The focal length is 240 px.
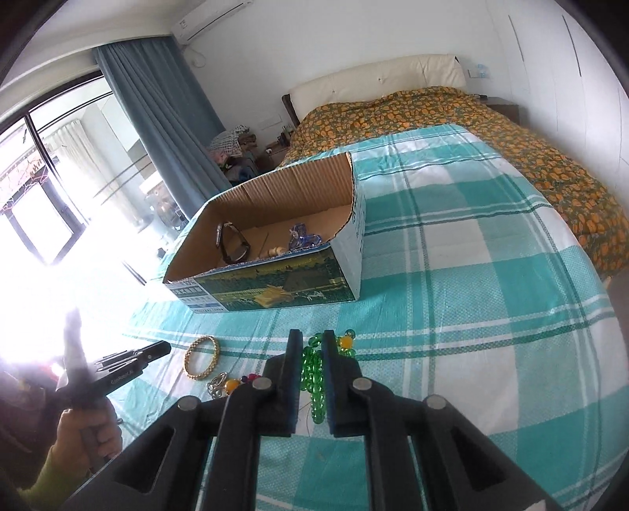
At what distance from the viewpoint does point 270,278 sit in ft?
0.82

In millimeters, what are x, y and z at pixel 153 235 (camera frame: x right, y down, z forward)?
(-2005, -465, 2604)

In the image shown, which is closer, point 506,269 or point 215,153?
point 506,269

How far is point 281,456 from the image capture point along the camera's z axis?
0.17m

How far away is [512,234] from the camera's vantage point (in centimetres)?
21.2

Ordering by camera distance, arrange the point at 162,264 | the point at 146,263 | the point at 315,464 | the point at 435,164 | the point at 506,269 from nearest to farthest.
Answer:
1. the point at 315,464
2. the point at 506,269
3. the point at 435,164
4. the point at 162,264
5. the point at 146,263

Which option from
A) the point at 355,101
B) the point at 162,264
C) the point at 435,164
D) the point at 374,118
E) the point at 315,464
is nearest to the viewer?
the point at 315,464

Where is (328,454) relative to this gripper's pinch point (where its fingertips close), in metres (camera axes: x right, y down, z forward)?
(0.014, 0.115, 0.029)

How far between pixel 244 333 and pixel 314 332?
9.7 centimetres

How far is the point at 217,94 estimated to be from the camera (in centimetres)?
196.8

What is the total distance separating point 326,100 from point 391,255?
7.009 ft

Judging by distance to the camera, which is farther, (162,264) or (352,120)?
(352,120)

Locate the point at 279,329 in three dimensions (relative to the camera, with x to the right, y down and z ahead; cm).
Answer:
(-3.6, 6.7, 27.5)

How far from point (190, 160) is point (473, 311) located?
203.0 cm

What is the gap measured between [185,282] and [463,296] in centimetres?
32.8

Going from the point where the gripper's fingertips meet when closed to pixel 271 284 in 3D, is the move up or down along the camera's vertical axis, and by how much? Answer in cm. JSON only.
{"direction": "up", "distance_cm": 2.3}

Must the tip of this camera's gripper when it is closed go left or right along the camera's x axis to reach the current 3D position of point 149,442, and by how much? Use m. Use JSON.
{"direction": "left", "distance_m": 0.046}

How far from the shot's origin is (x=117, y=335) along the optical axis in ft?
1.46

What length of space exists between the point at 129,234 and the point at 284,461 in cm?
328.8

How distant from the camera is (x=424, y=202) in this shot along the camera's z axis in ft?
1.04

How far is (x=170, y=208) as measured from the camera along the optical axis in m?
2.16

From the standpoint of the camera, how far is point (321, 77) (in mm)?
1687

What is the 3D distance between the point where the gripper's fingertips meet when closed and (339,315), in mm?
128

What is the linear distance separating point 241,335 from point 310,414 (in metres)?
0.14

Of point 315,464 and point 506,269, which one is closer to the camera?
point 315,464

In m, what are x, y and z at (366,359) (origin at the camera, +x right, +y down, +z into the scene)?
(0.051, 0.080, 0.208)

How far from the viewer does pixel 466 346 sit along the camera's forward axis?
0.17 m
